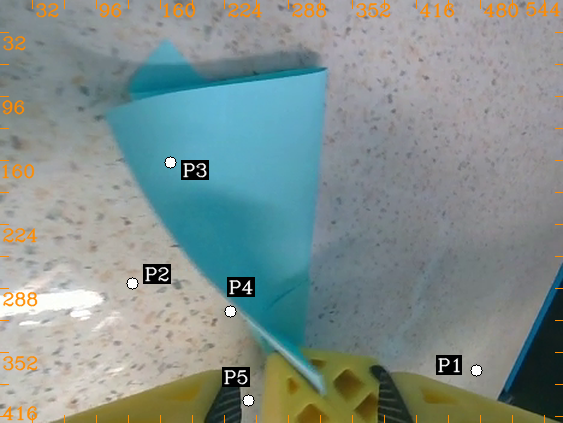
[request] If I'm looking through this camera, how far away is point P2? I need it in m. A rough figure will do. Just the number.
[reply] 0.16
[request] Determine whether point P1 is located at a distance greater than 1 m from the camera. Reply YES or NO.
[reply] NO
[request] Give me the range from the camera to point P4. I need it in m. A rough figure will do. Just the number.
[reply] 0.20
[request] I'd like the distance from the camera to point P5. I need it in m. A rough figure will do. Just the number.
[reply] 0.23
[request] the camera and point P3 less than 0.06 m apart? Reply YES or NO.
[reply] NO
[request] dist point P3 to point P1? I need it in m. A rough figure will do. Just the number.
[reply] 0.47
